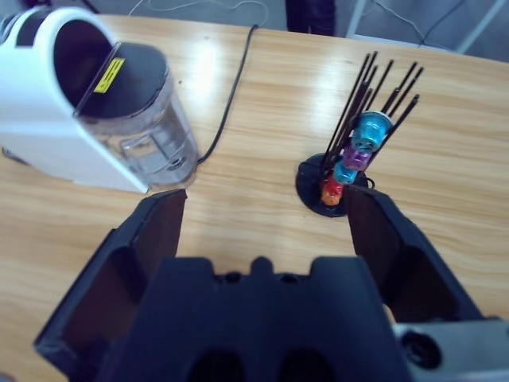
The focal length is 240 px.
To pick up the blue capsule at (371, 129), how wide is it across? 1.0 in
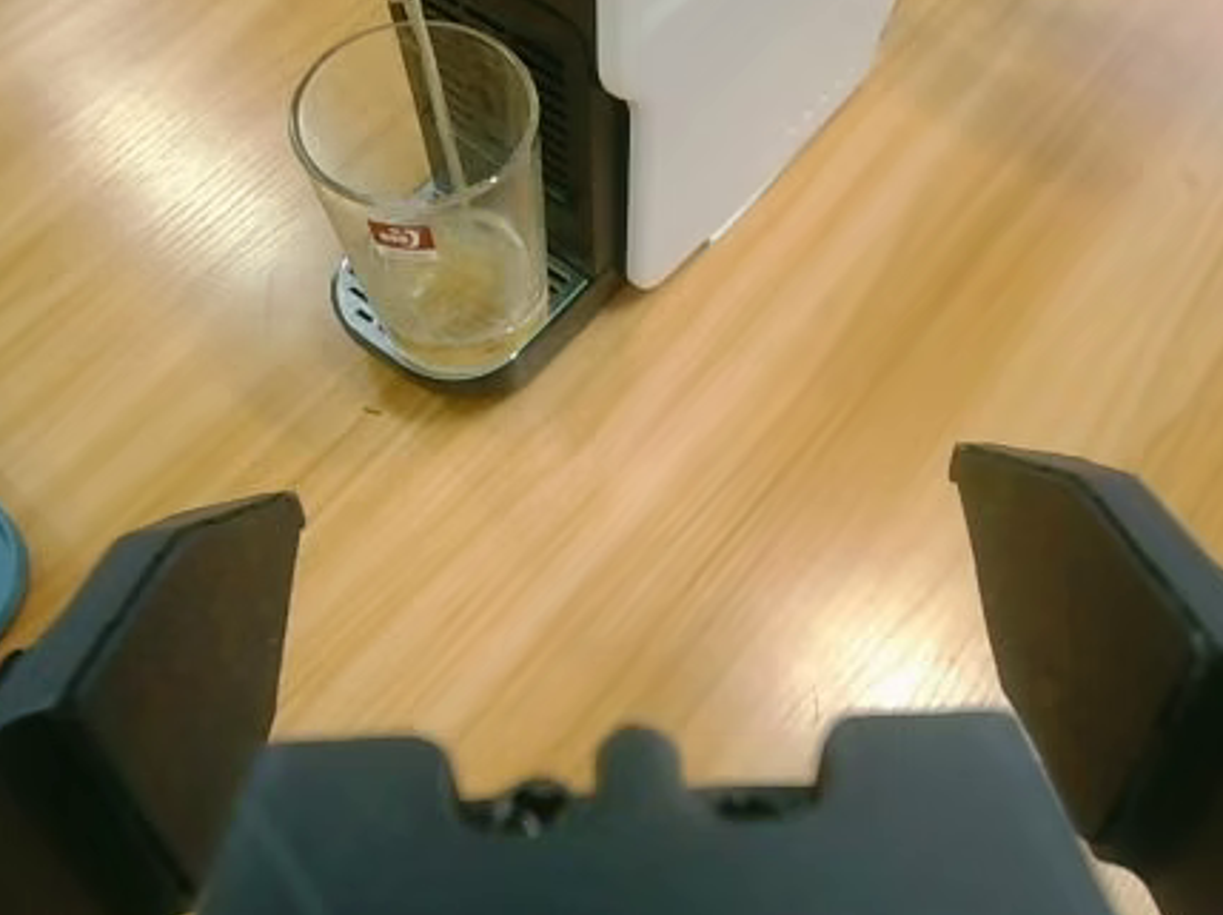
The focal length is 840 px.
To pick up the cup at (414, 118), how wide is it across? 2.6 in
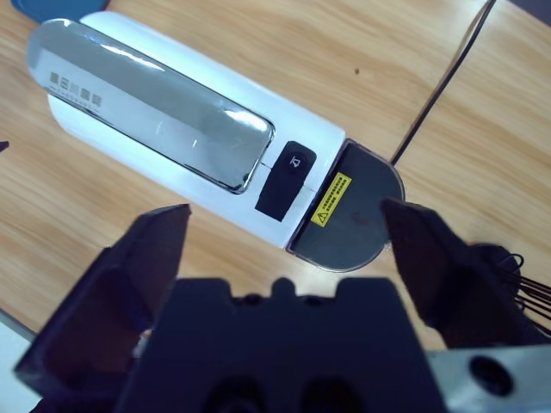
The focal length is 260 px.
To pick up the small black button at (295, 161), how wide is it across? 0.8 in
